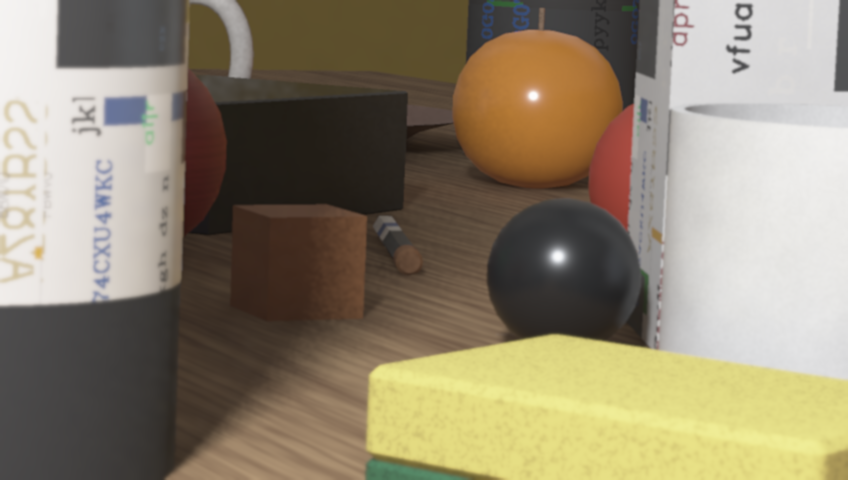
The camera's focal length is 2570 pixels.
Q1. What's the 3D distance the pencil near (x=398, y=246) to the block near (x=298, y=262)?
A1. 12.6cm

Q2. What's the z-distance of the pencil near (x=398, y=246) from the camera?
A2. 87.0cm

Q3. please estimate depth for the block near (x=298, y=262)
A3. 74.7cm

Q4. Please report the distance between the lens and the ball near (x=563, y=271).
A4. 68.9cm

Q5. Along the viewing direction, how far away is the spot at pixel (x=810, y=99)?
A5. 70.6cm

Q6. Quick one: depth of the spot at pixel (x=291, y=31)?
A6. 542.4cm

